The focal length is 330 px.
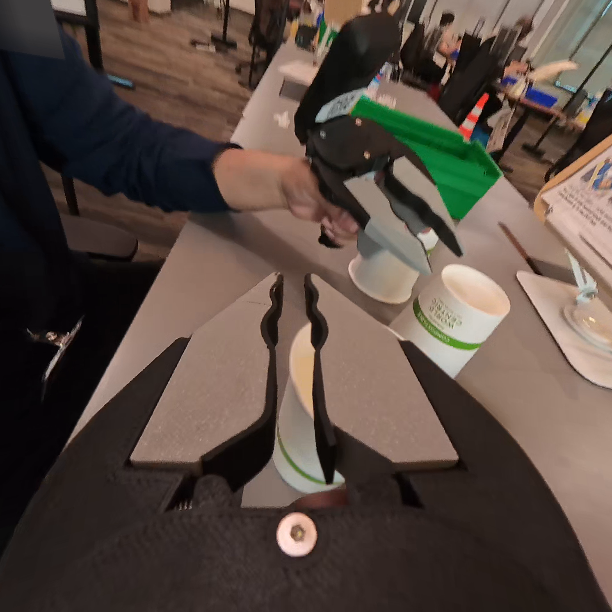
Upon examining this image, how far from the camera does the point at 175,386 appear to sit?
7.9 centimetres

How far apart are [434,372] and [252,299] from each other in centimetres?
6.1

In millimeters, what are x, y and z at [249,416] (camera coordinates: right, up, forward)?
(-13, -24, 72)

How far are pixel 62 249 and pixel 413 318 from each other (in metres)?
0.412

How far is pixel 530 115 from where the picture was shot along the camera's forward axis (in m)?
4.155

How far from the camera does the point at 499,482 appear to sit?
62 millimetres

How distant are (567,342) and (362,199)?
396 mm

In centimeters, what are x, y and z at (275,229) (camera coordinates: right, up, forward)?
(-4.4, 10.5, 45.8)

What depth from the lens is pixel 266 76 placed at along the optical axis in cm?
104.5

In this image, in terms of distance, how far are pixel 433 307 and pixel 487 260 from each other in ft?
1.220

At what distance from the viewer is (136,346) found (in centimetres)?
27.3

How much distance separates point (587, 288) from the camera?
0.549m

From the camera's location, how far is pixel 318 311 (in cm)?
10.8

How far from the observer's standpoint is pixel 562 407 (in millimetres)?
377

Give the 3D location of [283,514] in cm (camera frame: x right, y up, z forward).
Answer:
(-0.4, -3.3, 5.2)

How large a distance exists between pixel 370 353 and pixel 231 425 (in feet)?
0.136

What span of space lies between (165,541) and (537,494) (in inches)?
2.49

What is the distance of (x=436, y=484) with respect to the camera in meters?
0.061
